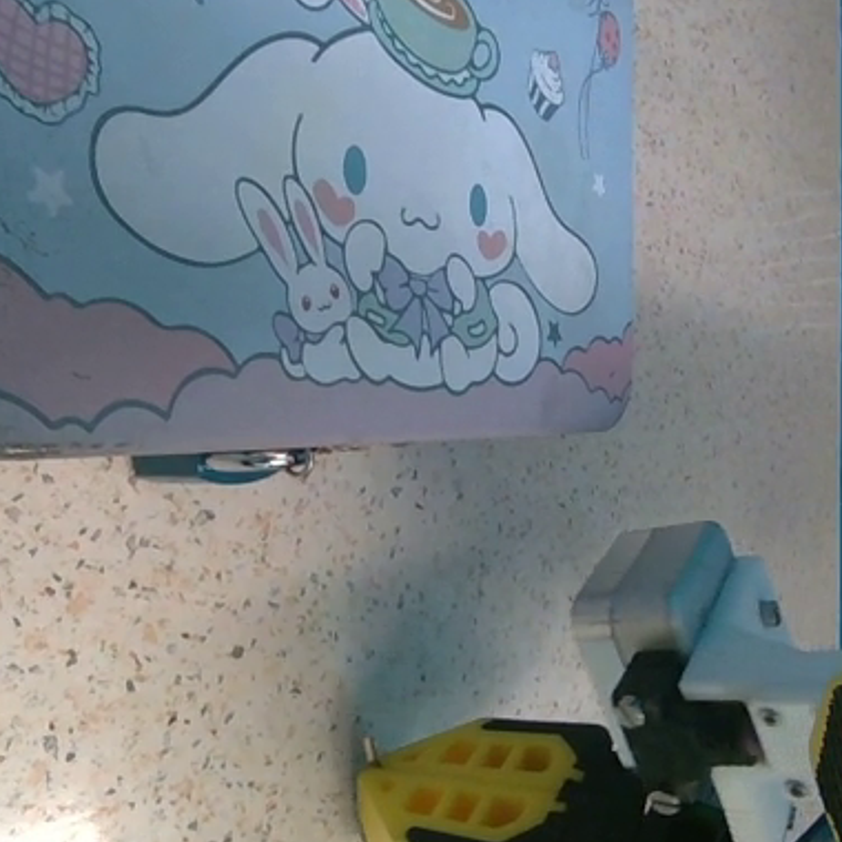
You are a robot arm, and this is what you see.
the pale blue-lilac rectangular cartoon tin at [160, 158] depth along approach from the gripper tips ... 5.2 centimeters
vertical error from the gripper's centerline to the pale blue-lilac rectangular cartoon tin, wrist view ... up: 4.8 centimeters
lateral correction for the pale blue-lilac rectangular cartoon tin ... left: 3.2 centimeters
